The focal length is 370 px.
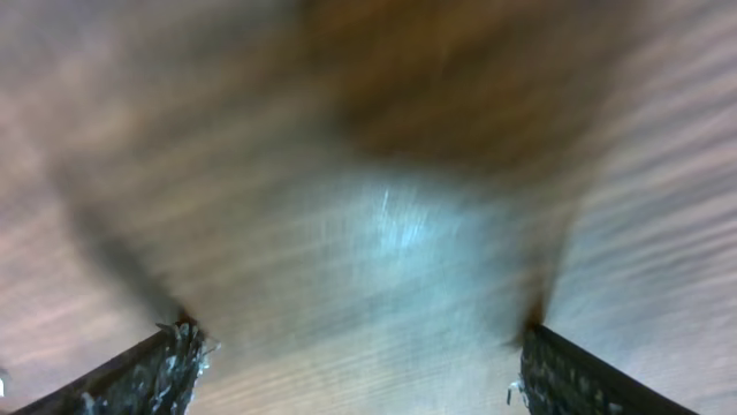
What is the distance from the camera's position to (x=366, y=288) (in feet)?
0.285

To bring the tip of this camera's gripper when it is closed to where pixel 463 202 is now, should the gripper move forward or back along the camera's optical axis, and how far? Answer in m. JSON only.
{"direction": "back", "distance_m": 0.024}

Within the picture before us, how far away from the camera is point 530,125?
61 mm

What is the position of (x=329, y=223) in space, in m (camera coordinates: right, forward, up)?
(-0.007, 0.074, -0.003)

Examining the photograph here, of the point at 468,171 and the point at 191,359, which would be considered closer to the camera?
the point at 468,171

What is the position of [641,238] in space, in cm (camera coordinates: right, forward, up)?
(5.7, 7.6, -0.7)

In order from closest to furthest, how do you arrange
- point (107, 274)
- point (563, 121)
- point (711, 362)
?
point (563, 121), point (107, 274), point (711, 362)

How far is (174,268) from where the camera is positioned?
0.273 ft

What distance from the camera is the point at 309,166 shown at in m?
0.066

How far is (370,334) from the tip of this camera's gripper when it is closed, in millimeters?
4

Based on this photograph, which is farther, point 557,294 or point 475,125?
point 557,294

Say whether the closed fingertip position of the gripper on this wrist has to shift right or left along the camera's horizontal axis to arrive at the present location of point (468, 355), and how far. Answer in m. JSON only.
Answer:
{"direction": "right", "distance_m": 0.029}

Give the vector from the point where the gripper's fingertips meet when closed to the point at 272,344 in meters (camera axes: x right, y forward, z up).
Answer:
(-0.025, 0.007, -0.003)

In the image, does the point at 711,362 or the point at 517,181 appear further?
the point at 711,362

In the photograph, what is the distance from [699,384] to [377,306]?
4.19 inches

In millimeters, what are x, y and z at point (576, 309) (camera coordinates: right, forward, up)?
(52, 91, -25)

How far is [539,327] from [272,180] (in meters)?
0.072

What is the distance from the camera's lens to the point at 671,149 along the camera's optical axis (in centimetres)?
6.3

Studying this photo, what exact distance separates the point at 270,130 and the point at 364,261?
0.035m

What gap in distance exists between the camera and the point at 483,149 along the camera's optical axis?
0.209 ft

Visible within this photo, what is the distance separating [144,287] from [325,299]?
0.043 m

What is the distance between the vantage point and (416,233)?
76 mm

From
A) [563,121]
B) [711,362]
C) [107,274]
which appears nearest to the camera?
[563,121]

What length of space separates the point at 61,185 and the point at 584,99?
0.093 meters

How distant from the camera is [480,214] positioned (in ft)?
0.238

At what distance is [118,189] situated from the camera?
2.75 inches

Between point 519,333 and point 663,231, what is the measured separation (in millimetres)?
41
